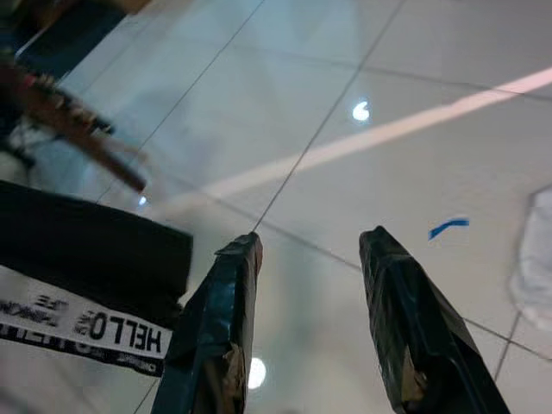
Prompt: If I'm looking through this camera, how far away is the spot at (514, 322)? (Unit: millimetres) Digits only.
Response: 632

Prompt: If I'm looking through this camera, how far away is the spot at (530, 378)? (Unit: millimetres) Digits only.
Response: 591

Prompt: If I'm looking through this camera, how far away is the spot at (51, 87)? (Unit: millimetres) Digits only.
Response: 834

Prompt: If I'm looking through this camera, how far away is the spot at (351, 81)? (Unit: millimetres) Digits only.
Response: 1019

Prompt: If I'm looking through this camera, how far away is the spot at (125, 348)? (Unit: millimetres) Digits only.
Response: 308

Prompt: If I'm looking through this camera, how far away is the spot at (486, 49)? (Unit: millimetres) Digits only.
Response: 926

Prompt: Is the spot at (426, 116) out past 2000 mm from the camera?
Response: no

